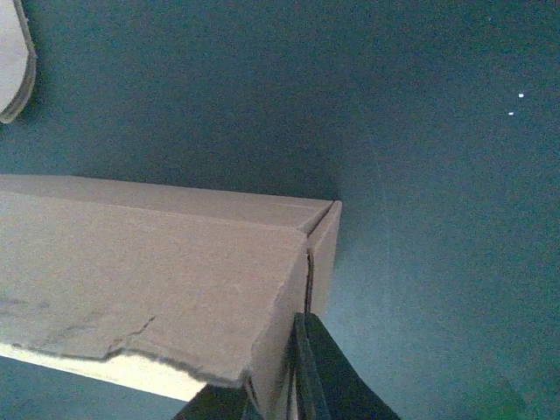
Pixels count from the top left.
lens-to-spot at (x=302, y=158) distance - 0.284 meters
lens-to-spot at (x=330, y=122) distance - 0.277 meters
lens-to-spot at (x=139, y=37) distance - 0.306 meters
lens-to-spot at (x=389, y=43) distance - 0.263 meters
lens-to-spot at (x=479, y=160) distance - 0.257 meters
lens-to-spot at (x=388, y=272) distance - 0.276 meters
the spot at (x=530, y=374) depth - 0.260 meters
